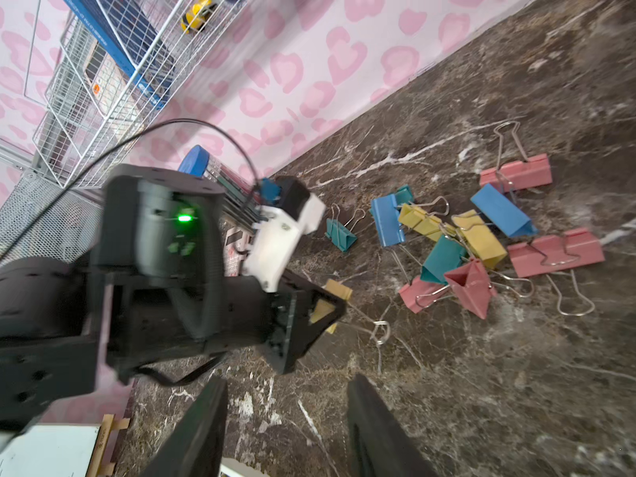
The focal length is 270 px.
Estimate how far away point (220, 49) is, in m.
0.446
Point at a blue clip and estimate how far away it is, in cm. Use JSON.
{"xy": [506, 216], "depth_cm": 23.6}
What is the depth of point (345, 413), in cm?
29.0
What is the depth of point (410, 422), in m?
0.245
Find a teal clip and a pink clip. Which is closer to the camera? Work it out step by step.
Teal clip: pixel (403, 194), depth ~ 32.4 cm
Pink clip: pixel (549, 254), depth ~ 21.3 cm
Depths: 21.3 < 32.4
Closer to the camera: pink clip
